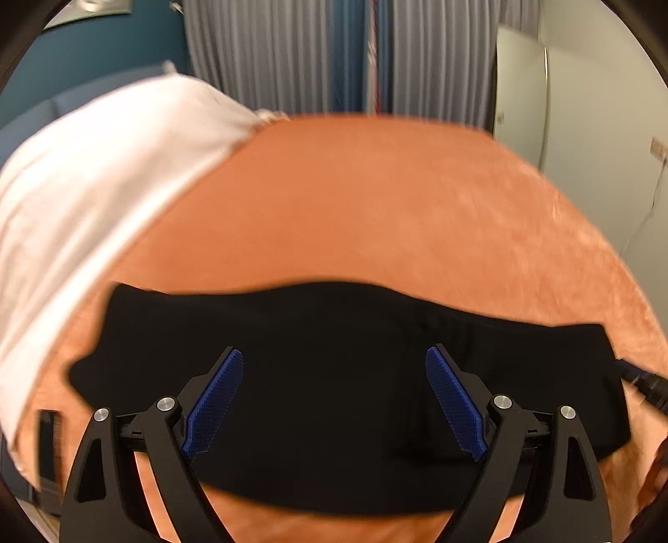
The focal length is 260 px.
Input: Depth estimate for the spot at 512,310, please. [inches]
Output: Approximately 11.1 inches.
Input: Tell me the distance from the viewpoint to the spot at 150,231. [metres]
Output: Approximately 0.455 metres.
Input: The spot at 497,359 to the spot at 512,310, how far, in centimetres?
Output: Approximately 10.7 centimetres.
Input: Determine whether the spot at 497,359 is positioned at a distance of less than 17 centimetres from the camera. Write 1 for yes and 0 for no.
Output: 0
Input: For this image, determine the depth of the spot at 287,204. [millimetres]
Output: Approximately 484 millimetres.
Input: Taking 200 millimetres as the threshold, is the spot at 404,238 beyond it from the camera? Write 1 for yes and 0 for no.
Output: 1
